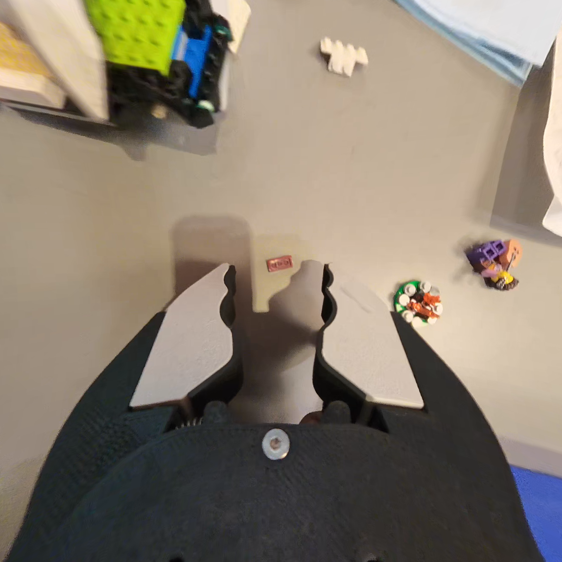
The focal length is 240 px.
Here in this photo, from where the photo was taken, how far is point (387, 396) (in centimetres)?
6.3

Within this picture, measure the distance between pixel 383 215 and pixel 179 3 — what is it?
5.83 inches

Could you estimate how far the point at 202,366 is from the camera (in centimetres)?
7.1

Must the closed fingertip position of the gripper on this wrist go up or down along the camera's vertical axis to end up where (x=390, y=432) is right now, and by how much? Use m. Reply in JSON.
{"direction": "down", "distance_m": 0.044}

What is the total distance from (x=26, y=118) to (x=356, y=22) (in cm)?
22.0

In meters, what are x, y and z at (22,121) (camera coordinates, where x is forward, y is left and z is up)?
(0.138, 0.152, 0.094)

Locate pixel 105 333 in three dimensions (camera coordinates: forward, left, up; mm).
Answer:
(143, 107, -32)

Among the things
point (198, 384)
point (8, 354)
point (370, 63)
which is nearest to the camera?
point (198, 384)

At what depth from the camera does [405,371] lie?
6.9 centimetres

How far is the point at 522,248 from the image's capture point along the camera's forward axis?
17.7 centimetres

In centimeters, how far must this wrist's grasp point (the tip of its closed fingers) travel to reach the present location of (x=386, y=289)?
7.9

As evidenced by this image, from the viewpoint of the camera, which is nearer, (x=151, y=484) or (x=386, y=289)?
(x=151, y=484)

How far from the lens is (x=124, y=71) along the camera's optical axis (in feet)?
0.32

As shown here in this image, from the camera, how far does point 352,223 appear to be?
0.16 meters

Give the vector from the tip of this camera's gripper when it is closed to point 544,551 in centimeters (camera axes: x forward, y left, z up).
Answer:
(2.7, -19.3, -20.5)

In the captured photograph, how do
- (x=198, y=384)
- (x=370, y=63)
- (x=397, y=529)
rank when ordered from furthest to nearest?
(x=370, y=63), (x=198, y=384), (x=397, y=529)

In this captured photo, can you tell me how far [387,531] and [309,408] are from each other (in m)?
0.13

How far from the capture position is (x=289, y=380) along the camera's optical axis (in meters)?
0.16

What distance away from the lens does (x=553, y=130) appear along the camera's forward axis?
15.7cm

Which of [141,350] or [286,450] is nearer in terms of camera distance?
[286,450]

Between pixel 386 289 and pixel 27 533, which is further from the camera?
pixel 386 289

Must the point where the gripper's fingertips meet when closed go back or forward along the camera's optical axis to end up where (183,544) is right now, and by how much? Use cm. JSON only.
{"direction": "back", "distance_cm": 10.6}

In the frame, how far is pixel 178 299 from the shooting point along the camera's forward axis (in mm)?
98

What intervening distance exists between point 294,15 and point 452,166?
5.89 inches

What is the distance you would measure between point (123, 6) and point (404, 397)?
0.17 meters

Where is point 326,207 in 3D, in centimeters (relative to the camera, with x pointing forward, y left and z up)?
(16.0, -3.1, 5.0)

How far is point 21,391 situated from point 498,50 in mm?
386
